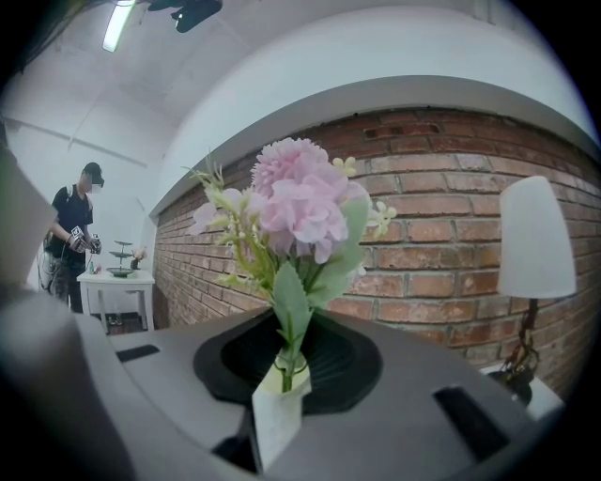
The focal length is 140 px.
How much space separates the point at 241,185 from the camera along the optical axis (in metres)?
0.559

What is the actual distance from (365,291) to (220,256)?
1.802 ft

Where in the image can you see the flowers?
[301,203]

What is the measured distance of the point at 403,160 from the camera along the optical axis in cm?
27.9

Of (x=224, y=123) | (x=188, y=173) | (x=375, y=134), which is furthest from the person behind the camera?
(x=188, y=173)

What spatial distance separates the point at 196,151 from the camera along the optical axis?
573mm

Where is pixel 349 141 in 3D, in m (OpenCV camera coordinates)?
(0.163, -0.291, 0.355)

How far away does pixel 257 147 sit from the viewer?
0.488 metres

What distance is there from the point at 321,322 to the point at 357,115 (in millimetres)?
556

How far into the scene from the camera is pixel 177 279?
795mm

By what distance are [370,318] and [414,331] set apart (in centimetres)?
10.5

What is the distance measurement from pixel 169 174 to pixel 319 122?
1207 mm

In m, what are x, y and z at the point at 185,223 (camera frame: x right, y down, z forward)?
(-0.749, -0.116, 0.833)

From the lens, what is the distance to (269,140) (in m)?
0.451

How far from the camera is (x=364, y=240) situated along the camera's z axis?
1.008 ft

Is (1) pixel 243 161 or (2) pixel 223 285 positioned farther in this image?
(1) pixel 243 161

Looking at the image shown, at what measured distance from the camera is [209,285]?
578mm

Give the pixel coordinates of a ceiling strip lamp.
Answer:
(117, 27)

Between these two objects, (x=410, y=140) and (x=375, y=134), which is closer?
(x=410, y=140)
